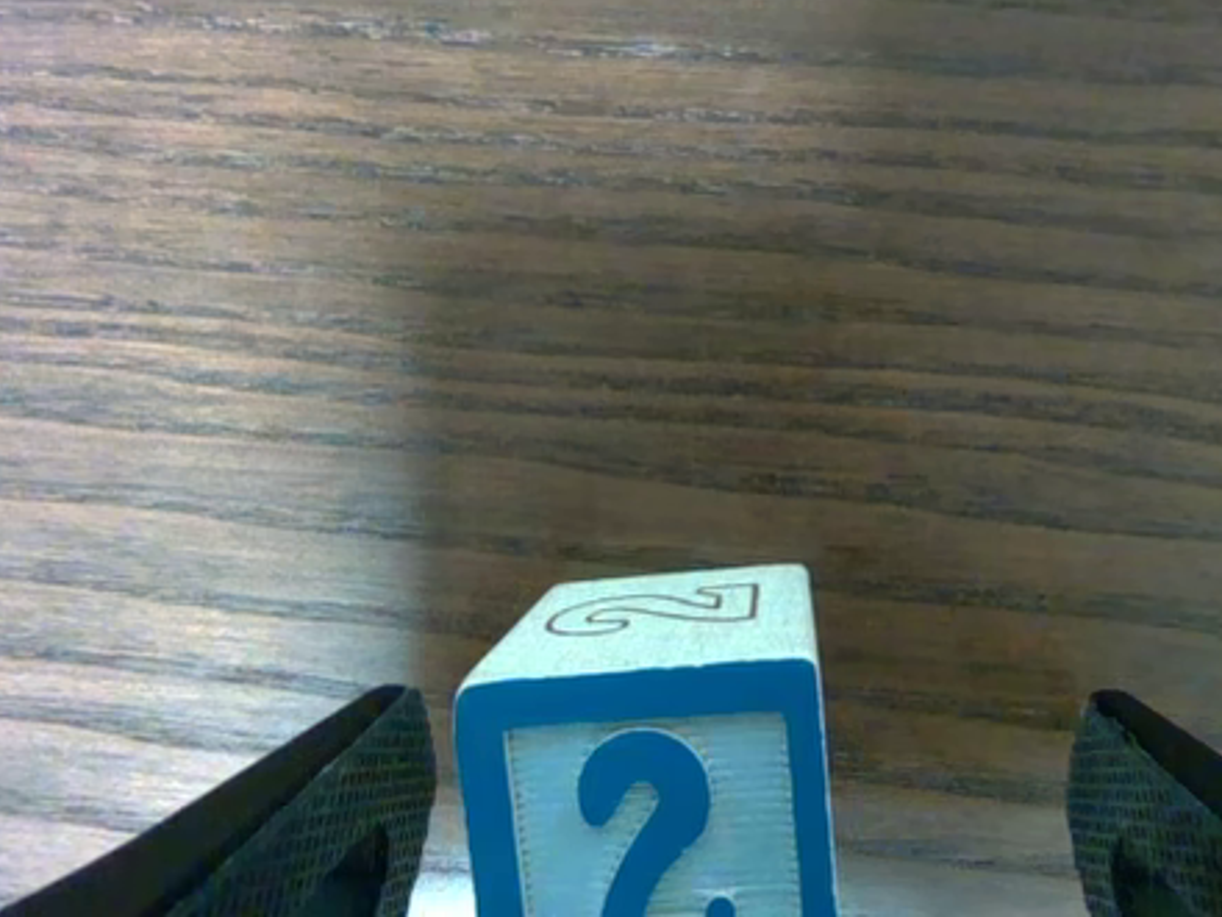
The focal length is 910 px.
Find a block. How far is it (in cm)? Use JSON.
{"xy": [640, 704], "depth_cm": 6.8}
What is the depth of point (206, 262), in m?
0.102
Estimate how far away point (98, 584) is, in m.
0.104
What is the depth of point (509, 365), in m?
0.101
